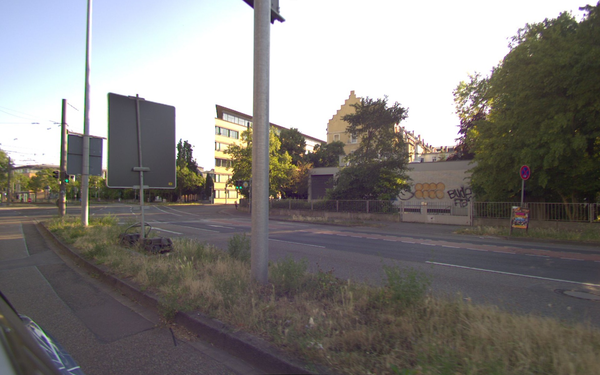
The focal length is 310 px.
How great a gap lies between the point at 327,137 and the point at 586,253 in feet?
196

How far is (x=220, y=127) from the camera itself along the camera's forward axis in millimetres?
71235

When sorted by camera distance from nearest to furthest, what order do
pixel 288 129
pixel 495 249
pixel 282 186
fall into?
pixel 495 249, pixel 282 186, pixel 288 129

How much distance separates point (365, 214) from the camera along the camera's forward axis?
21390 millimetres

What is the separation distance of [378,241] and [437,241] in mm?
2380

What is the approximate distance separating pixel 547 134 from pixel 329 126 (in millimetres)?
54779

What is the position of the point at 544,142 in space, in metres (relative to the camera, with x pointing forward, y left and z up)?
(13.58, -10.84, 1.86)

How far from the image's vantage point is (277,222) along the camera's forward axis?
23.1m

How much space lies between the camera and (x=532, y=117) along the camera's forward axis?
16.5m

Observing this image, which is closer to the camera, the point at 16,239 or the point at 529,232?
the point at 16,239

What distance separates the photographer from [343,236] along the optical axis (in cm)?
1331

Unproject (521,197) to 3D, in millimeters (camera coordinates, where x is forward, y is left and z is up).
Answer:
(18987, -13754, -681)

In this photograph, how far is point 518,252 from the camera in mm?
8896

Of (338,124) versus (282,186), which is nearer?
(282,186)

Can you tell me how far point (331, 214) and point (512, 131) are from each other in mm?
12161

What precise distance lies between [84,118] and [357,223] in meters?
14.7

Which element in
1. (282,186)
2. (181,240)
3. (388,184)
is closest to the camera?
(181,240)

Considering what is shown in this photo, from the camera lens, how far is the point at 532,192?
73.5ft

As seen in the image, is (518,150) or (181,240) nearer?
(181,240)

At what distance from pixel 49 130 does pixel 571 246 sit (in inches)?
1180

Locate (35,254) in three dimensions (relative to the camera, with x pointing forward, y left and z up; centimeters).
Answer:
(820, 684, -175)

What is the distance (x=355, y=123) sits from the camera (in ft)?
75.5

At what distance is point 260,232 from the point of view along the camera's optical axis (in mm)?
14727
